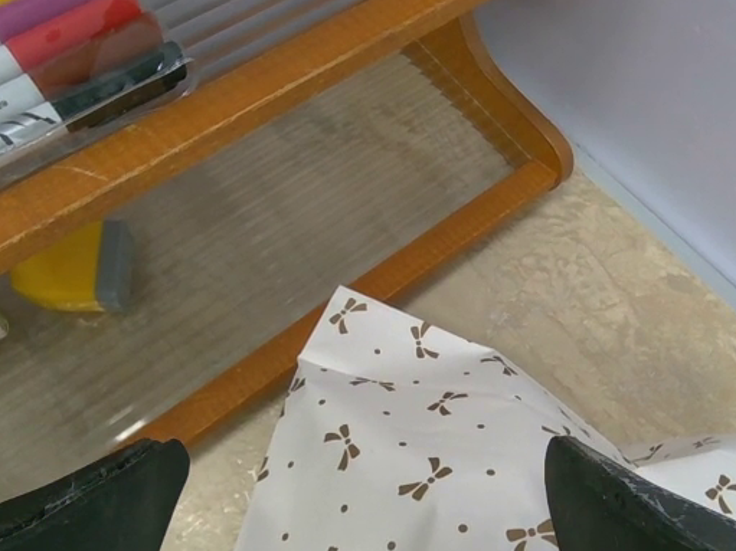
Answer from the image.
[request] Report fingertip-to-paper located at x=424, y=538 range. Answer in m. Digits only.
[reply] 0.062
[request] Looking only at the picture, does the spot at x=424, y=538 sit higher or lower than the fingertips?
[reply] lower
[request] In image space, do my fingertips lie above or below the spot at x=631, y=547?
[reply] above
